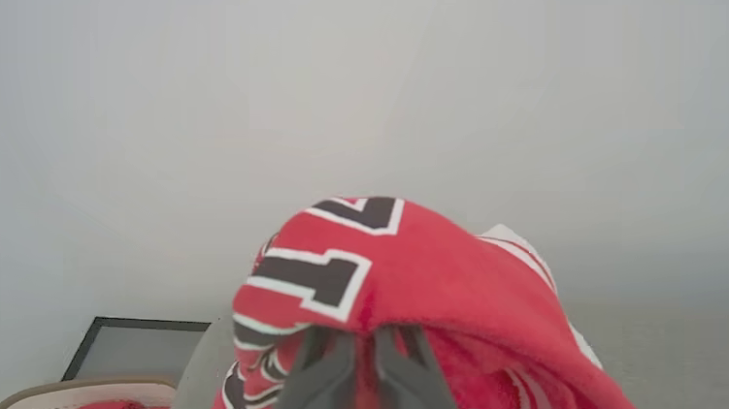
Give the depth of the point at 438,75 relative to the camera. Give it in centimetres. Tell me briefly.
Answer:
45.9 cm, roughly.
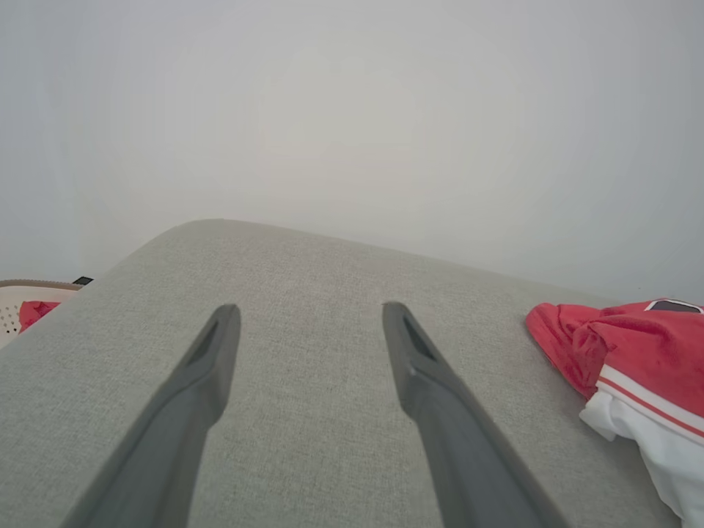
Give the depth of the point at 3,263 relative to the camera. Give it in centimetres. Tell me briefly.
Answer:
63.6 cm, roughly.
